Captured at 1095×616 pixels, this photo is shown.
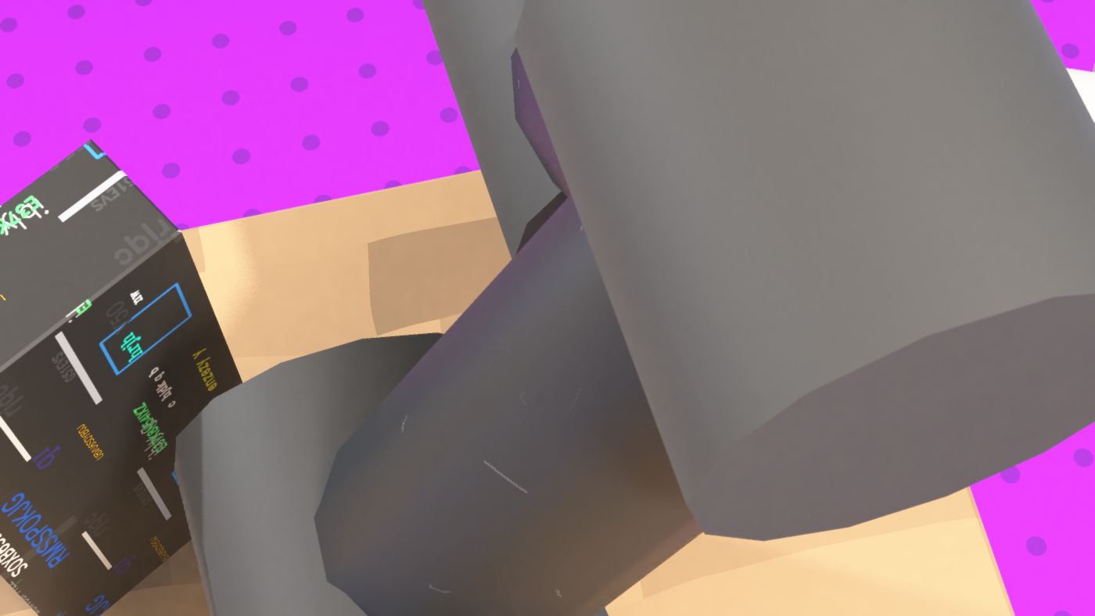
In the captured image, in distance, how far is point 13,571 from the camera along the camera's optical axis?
51.9 centimetres

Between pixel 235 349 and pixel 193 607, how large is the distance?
9.1 cm

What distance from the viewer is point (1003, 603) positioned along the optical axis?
585 mm

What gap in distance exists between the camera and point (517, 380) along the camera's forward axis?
1.170ft

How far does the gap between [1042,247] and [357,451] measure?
187mm

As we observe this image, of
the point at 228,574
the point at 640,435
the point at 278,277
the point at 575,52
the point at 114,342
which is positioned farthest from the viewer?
the point at 278,277

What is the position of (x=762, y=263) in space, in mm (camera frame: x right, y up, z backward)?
(34, 7, -287)

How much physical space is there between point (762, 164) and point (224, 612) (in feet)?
0.686

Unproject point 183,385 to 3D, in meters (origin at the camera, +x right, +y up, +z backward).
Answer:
(-0.103, -0.022, -0.515)

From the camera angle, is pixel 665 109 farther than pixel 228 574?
No

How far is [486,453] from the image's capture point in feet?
1.209

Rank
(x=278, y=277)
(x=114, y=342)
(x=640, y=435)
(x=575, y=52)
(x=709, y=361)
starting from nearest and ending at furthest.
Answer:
(x=709, y=361) < (x=575, y=52) < (x=640, y=435) < (x=114, y=342) < (x=278, y=277)

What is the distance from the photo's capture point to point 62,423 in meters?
0.480

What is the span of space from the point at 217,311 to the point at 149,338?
0.152m

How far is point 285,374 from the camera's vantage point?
44.0 centimetres

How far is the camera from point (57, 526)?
519mm

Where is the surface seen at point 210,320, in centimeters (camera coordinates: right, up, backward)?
(-9.3, -0.3, -49.9)

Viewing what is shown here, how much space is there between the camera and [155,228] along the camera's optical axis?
1.494ft

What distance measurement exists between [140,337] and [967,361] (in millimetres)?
257

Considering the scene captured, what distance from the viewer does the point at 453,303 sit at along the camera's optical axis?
63.3cm

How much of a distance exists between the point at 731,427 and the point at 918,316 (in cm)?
3.6

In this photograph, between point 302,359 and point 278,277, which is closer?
point 302,359
